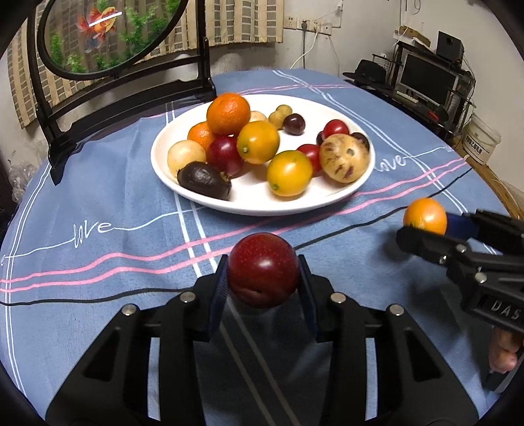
Operator: Calculate the distance from the orange fruit at x=425, y=216 to the white plate at x=262, y=206. A rough figure will do.
Robot: 11 cm.
Operator: How far off is the dark red plum from whoever took this picture? A rough figure will do.
Robot: 9 cm.
Operator: Does the dark red plum measure less than 8 cm from side to side? Write 1 for yes and 0 for no.
Robot: 1
